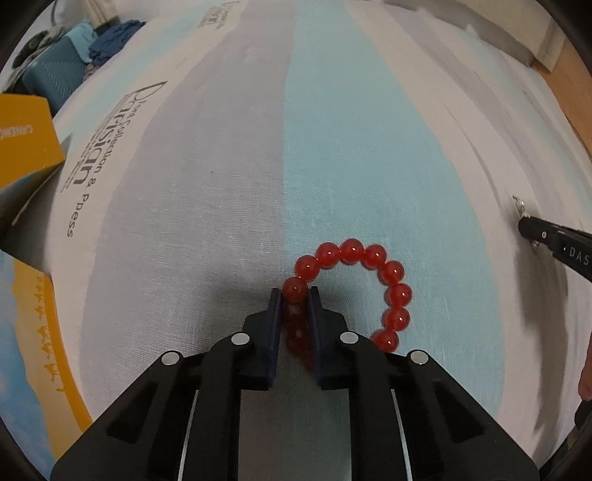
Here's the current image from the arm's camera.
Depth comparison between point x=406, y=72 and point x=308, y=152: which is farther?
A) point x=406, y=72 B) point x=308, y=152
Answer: A)
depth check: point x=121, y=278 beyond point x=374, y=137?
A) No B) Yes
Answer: A)
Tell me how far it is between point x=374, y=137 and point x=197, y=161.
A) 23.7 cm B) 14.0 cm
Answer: B)
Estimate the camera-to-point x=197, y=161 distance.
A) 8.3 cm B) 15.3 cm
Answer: B)
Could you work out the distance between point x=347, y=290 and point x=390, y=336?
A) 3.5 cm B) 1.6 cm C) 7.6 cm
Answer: A)
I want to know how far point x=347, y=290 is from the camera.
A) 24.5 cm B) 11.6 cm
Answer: B)
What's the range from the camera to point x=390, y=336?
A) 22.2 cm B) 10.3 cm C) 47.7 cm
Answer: B)
